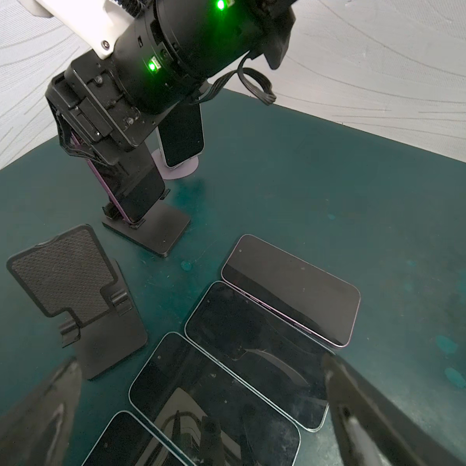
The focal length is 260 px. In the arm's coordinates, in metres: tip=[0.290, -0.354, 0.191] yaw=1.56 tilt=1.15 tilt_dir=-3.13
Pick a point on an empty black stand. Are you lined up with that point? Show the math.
Empty black stand: at (74, 290)
Going straight down, the gripper lands at: (208, 420)
Error right in the image ≈ -0.118 m
Error up in the image ≈ 0.087 m
Image right, in the arm's axes = (cos(yaw), sin(yaw)) = (cos(1.56), sin(1.56)) = (0.011, 1.000)
Image up, in the arm's axes = (-sin(yaw), cos(yaw)) = (-1.000, 0.011)
Move = error right × image right + error up × image up = -0.118 × (0.011, 1.000) + 0.087 × (-1.000, 0.011) = (-0.088, -0.117) m
New position = tip + move = (0.290, -0.354) + (-0.088, -0.117) = (0.202, -0.471) m
Distance to move = √((-0.088)² + (-0.117)²) = 0.146 m
Lined up (within 0.02 m)? 0.146 ≥ 0.02, so no
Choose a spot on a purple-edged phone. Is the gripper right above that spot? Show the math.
Purple-edged phone: at (141, 193)
Going straight down, the gripper lands at: (208, 420)
Error right in the image ≈ -0.074 m
Error up in the image ≈ 0.209 m
Image right, in the arm's axes = (cos(yaw), sin(yaw)) = (cos(1.56), sin(1.56)) = (0.011, 1.000)
Image up, in the arm's axes = (-sin(yaw), cos(yaw)) = (-1.000, 0.011)
Move = error right × image right + error up × image up = -0.074 × (0.011, 1.000) + 0.209 × (-1.000, 0.011) = (-0.210, -0.072) m
New position = tip + move = (0.290, -0.354) + (-0.210, -0.072) = (0.080, -0.426) m
Distance to move = √((-0.210)² + (-0.072)²) = 0.222 m
Lined up (within 0.02 m)? 0.222 ≥ 0.02, so no
